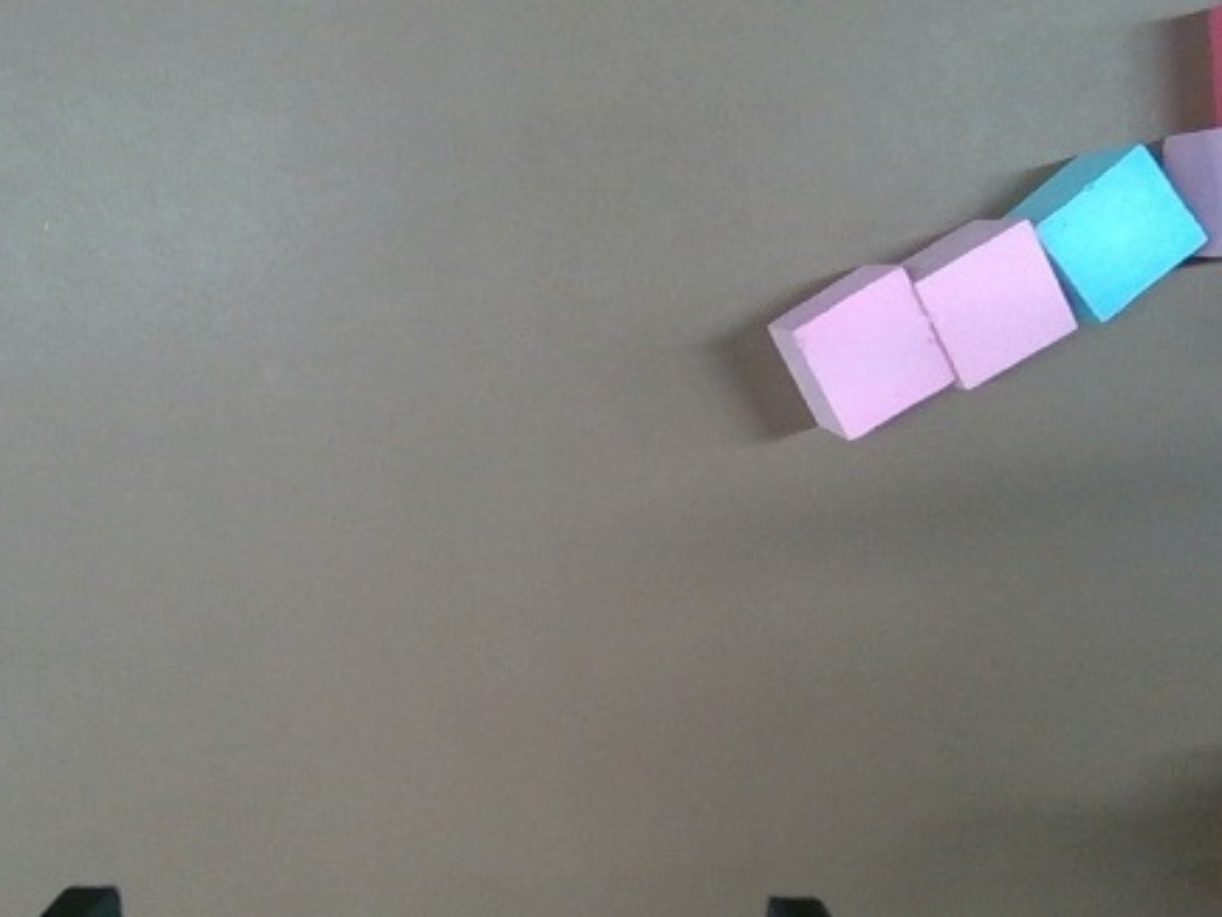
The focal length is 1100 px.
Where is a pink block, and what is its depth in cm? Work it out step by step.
Pixel: (859, 345)
Endpoints: (829, 288), (898, 414)
Size in the image = √((898 − 829)² + (414 − 288)²) = 144 px
Real size ≈ 7.1 cm
Distance from the camera = focal length × real size / size in the image = 1100 × 7.1 / 144 = 54.2 cm
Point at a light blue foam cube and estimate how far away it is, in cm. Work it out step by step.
Pixel: (1110, 215)
Endpoints: (1067, 168), (1150, 285)
Size in the image = √((1150 − 1067)² + (285 − 168)²) = 143 px
Real size ≈ 7.1 cm
Distance from the camera = focal length × real size / size in the image = 1100 × 7.1 / 143 = 54.6 cm
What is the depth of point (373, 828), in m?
0.659
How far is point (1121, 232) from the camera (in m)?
0.517
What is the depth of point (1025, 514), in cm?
61.1
